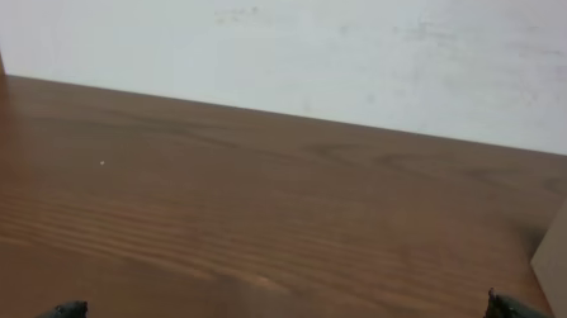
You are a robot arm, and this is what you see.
**If you measured from the camera, would the point at (397,50) or the point at (13,164) be closer? Reply in plain English.**
The point at (13,164) is closer to the camera.

**What distance separates the point at (207,70) from the camera? Roughly is fine. Reply in plain English.**
I'd estimate 62cm.

**please estimate depth for the point at (445,103)
Roughly is fine. Reply in plain English.**
About 59cm from the camera.

